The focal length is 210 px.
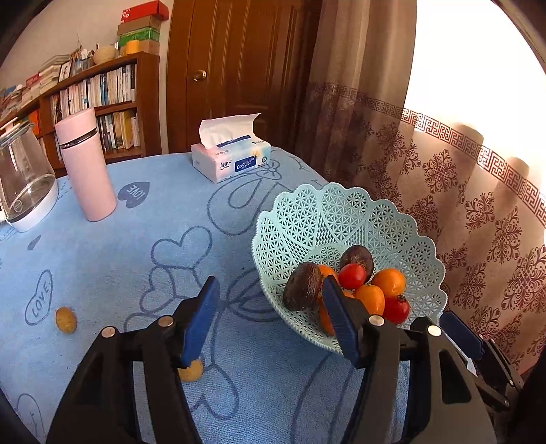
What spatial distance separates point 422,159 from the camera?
461mm

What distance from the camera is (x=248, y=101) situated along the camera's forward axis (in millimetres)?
1032

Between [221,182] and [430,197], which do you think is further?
[430,197]

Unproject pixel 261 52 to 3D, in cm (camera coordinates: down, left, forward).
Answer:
(-93.9, 5.2, 85.3)

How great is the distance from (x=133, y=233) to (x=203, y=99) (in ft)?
3.460

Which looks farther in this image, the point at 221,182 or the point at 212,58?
the point at 212,58

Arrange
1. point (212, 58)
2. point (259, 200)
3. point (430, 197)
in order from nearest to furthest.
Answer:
point (259, 200)
point (430, 197)
point (212, 58)

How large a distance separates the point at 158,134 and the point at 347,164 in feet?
3.430

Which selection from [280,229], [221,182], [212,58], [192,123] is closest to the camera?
[280,229]

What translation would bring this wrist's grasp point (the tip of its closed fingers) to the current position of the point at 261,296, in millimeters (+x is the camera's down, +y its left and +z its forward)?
(34, 9, 66)

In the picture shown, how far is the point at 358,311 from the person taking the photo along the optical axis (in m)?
0.081

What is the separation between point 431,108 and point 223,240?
620 mm

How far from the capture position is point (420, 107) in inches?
16.23

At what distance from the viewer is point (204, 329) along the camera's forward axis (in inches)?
3.33

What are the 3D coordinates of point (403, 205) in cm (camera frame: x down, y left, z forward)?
(-6.3, -41.7, 56.1)

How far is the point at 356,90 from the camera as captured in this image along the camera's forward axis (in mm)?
646

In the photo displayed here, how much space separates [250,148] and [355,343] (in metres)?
0.347

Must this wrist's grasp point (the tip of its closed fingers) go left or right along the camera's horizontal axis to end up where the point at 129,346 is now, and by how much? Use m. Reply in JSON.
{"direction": "left", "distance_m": 0.054}

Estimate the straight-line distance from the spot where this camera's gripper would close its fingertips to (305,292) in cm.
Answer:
4.0

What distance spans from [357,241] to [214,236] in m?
0.184

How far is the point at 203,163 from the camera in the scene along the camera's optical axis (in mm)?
343

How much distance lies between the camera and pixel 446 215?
46.7cm

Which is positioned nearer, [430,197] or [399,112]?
[430,197]

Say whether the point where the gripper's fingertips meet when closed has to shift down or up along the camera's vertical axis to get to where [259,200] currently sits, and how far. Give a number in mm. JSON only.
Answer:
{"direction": "up", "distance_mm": 72}

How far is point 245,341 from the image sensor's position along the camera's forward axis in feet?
0.525

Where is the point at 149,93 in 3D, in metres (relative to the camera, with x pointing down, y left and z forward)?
(-0.685, 0.628, 0.792)

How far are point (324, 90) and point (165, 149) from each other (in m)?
0.962
